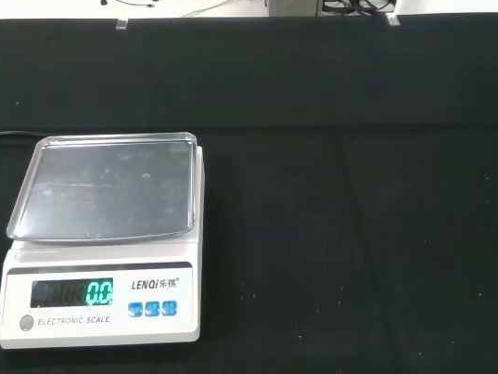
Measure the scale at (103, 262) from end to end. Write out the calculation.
Actual size ≈ 18.6 cm
Opposite edges: (12, 243), (201, 237)
Size in pixels = √((201 - 12)² + (243 - 237)²) = 189 px
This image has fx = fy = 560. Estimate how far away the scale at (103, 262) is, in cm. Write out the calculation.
Distance = focal length · actual size / size in pixels = 560 · 18.6 / 189 = 55.1 cm
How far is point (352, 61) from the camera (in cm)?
96.2
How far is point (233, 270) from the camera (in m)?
0.622
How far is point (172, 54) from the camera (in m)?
0.973
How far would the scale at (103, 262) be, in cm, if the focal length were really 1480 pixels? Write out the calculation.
Distance = focal length · actual size / size in pixels = 1480 · 18.6 / 189 = 145.7 cm
